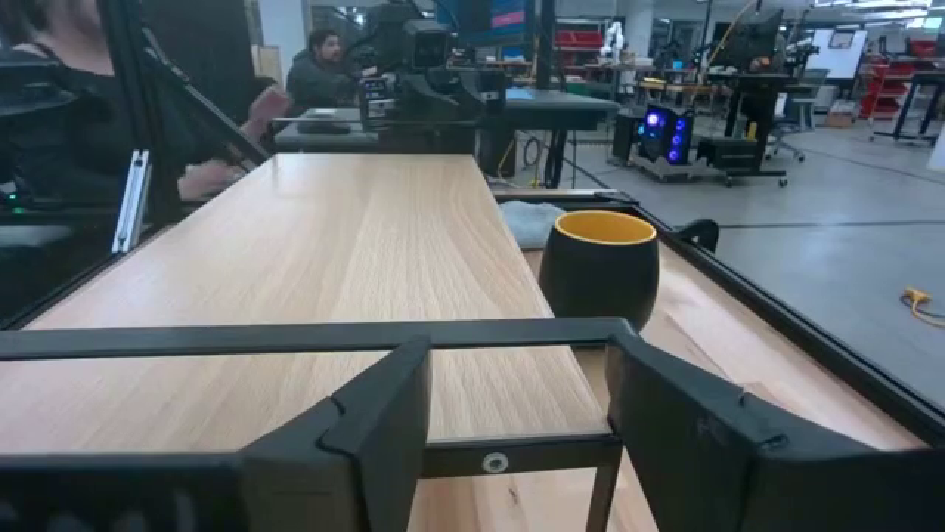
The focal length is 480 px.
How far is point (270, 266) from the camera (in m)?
0.229
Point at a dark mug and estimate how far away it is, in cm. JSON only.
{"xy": [598, 278], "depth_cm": 39.1}
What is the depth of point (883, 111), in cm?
544.3
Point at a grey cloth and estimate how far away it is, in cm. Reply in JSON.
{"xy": [529, 219], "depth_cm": 68.8}
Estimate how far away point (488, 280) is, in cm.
22.4
